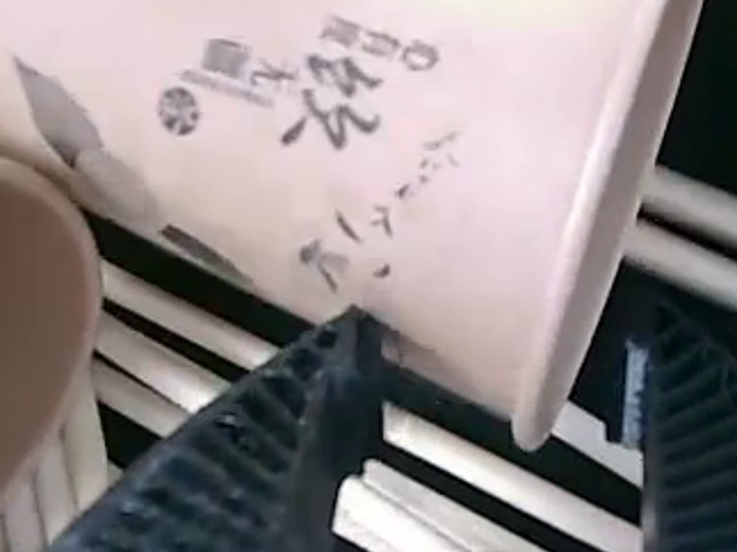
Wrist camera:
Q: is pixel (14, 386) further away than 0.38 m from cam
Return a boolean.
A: False
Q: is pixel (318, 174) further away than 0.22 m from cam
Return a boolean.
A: False
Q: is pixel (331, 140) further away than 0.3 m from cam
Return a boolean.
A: False
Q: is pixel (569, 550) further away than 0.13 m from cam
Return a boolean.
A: True
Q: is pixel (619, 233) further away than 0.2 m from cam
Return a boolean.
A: False
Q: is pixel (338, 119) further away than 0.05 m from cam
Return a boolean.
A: True
